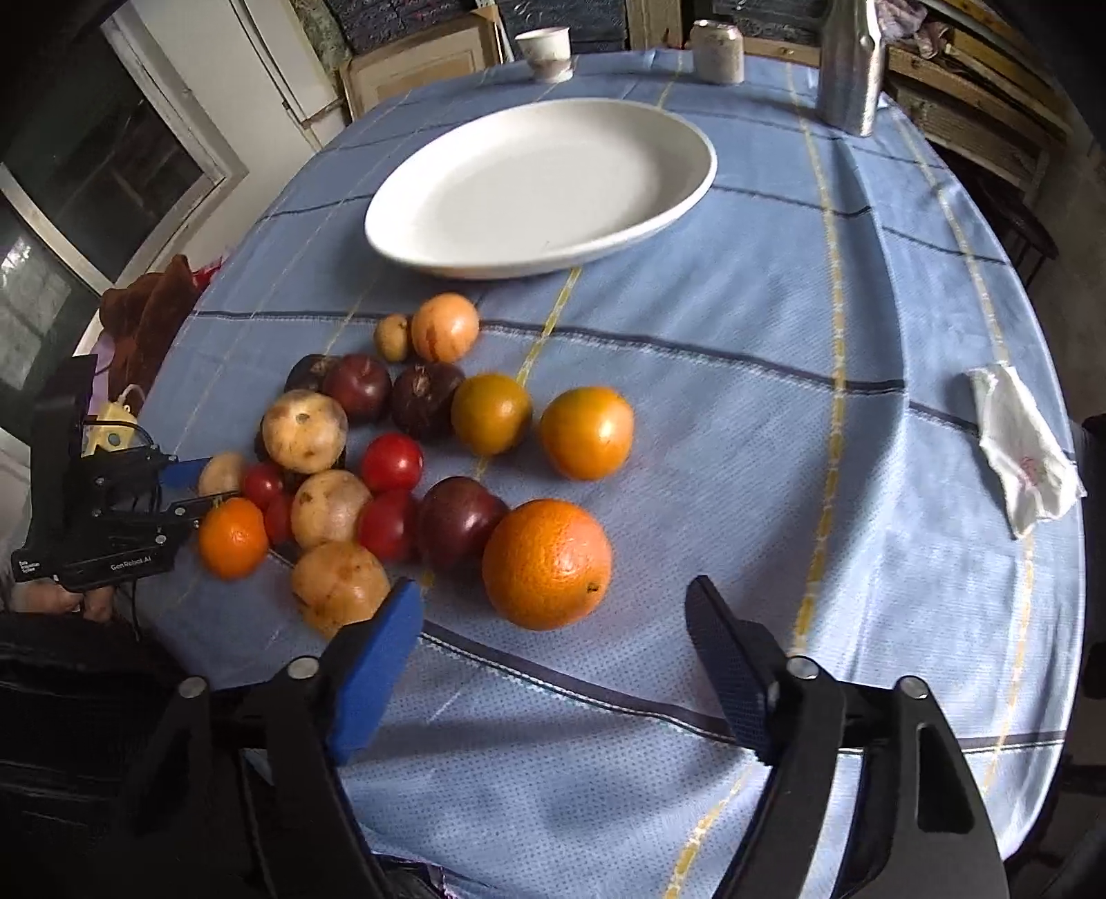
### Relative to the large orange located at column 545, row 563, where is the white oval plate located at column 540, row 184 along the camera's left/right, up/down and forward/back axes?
0.9 centimeters left, then 24.9 centimeters up, then 13.7 centimeters forward

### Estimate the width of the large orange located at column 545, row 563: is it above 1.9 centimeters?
yes

